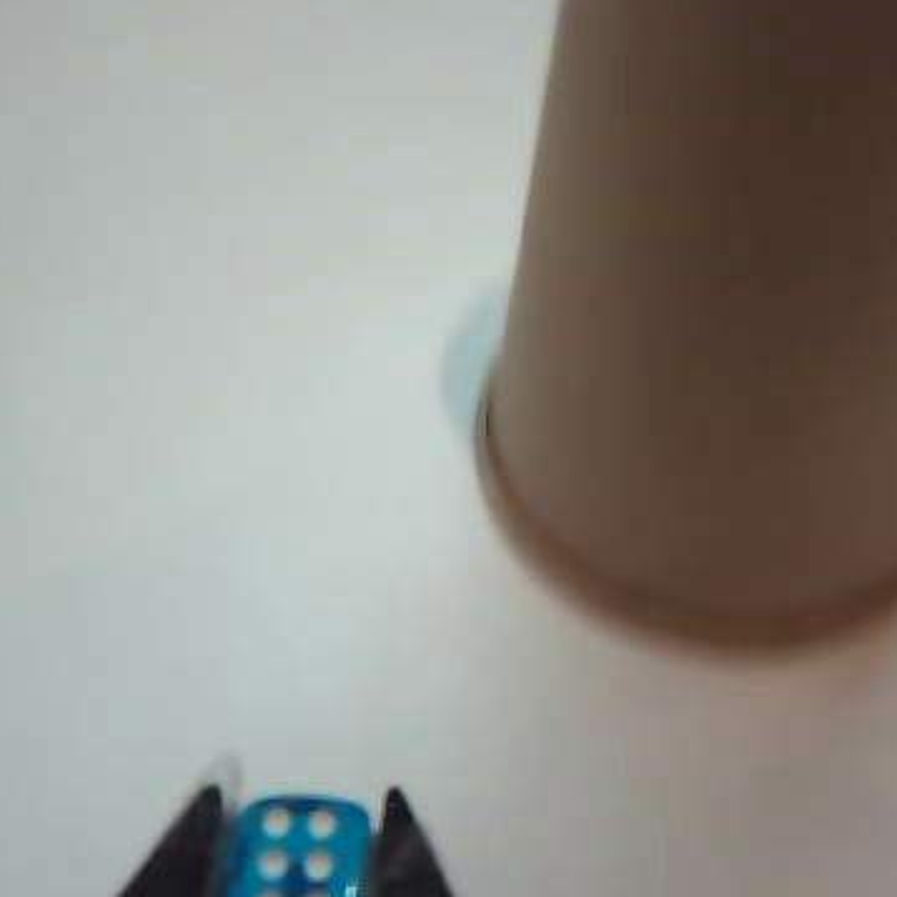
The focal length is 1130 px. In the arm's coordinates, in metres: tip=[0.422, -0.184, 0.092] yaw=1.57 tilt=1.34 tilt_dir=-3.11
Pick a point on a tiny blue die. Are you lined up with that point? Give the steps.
Tiny blue die: at (294, 868)
Where the gripper would land if it went straight down: (301, 842)
Error right in the picture ≈ 0.000 m
Error up in the picture ≈ -0.002 m
Picture right, in the arm's axes = (cos(yaw), sin(yaw)) = (cos(1.57), sin(1.57)) = (0.001, 1.000)
Picture up, in the arm's axes = (-sin(yaw), cos(yaw)) = (-1.000, 0.001)
Move = error right × picture right + error up × picture up = 0.000 × (0.001, 1.000) + (-0.002) × (-1.000, 0.001) = (0.002, 0.000) m
Target = tip + move = (0.422, -0.184) + (0.002, 0.000) = (0.424, -0.184) m
Length of the move = √(0.002² + 0.000²) = 0.002 m
Lined up (within 0.02 m)? 0.002 < 0.02, so yes
